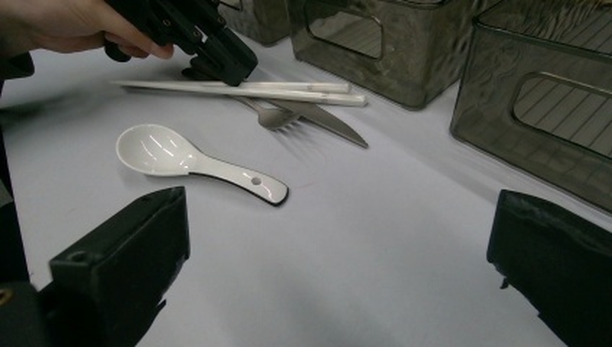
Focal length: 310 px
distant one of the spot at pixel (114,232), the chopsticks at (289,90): the chopsticks at (289,90)
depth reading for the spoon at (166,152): 235 mm
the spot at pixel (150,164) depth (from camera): 229 mm
